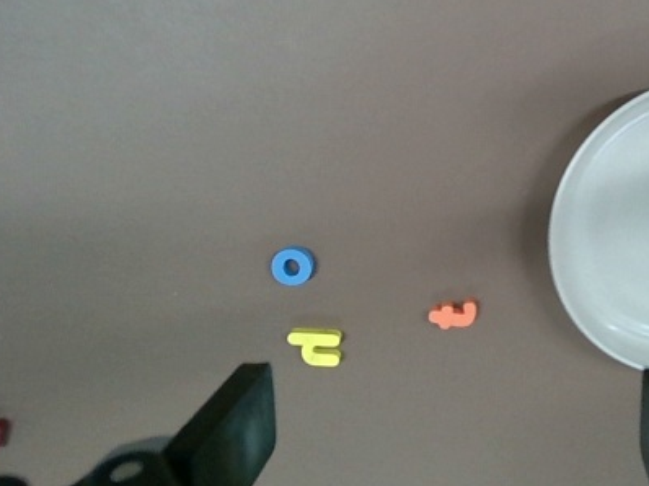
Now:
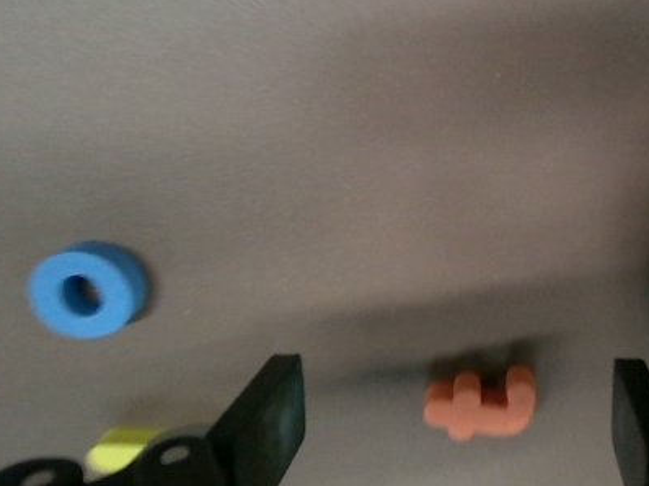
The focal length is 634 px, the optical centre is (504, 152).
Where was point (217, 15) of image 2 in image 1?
[348, 156]
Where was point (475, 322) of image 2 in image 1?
[450, 276]
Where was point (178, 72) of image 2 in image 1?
[332, 178]
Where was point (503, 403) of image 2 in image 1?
[462, 312]
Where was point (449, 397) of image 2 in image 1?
[439, 309]
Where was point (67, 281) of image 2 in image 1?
[286, 261]
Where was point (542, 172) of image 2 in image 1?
[474, 212]
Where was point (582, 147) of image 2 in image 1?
[490, 202]
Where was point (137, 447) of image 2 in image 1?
[309, 333]
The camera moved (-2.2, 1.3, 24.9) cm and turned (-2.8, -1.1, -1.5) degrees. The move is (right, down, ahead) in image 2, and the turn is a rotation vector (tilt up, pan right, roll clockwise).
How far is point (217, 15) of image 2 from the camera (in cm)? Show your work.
Same point in image 1: (348, 156)
Lens distortion: small
Without the rotation = (348, 156) rotated by (2.8, 1.1, 1.5) degrees = (361, 121)
Disparity in x = 361 − 217 = 144 px
Pixels from centre = 361 − 504 = -143 px
Depth = (focal length × move right − pixels from centre × move ahead) / disparity = (634 × (-2.2) − (-143) × 24.9) / 144 = (-1394.8 − (-3560.7)) / 144 = 2165.9 / 144 = 15.0 cm
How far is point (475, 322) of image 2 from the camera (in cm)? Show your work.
Same point in image 1: (450, 276)
Lens distortion: small
Without the rotation = (450, 276) rotated by (2.8, 1.1, 1.5) degrees = (460, 243)
Disparity in y = 243 − 322 = -79 px
Pixels from centre = 243 − 152 = 91 px
Depth = (focal length × move down − pixels from centre × move ahead) / disparity = (634 × 1.3 − 91 × 24.9) / (-79) = (824.2 − 2265.9) / (-79) = -1441.7 / (-79) = 18.2 cm
